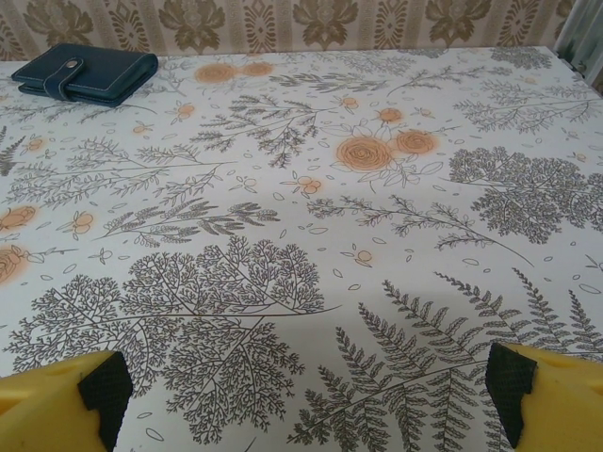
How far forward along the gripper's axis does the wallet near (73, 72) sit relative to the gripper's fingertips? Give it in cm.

about 27.4 cm

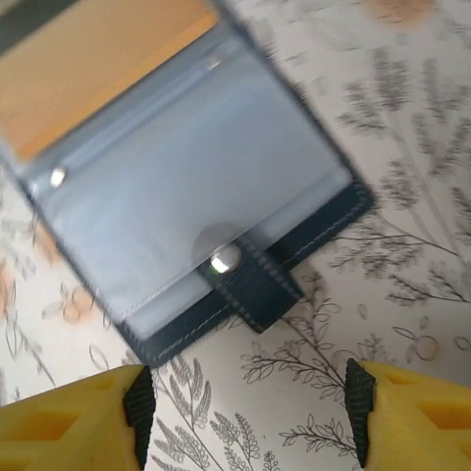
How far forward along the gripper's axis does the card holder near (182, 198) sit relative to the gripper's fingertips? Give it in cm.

about 6.8 cm

